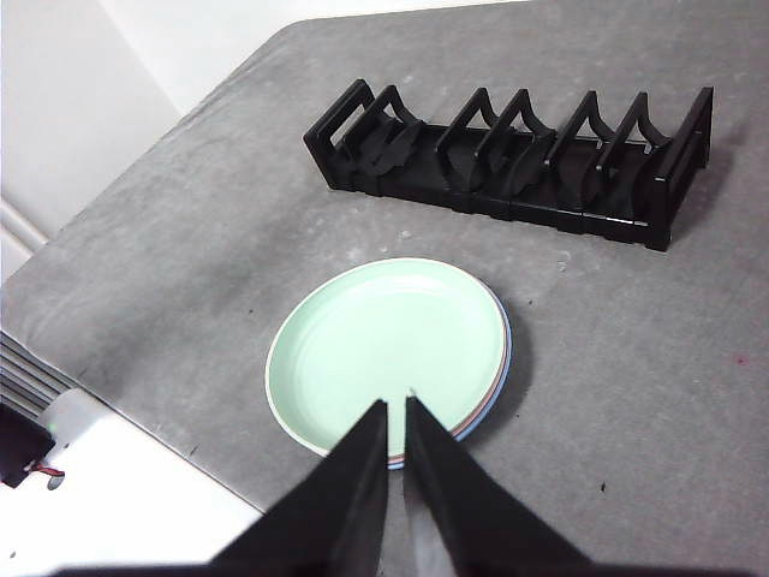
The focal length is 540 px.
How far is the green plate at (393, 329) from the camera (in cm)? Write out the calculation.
True size ~ 20.5 cm
Edge pixels: (274, 413), (501, 308)
Size in the image = sqrt((501 - 274)**2 + (413 - 308)**2) = 250 px
Depth = focal length * true size / size in the image = 540 * 20.5 / 250 = 44.3 cm
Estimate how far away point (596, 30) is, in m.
0.704
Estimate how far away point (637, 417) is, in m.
0.377
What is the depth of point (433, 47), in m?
0.832
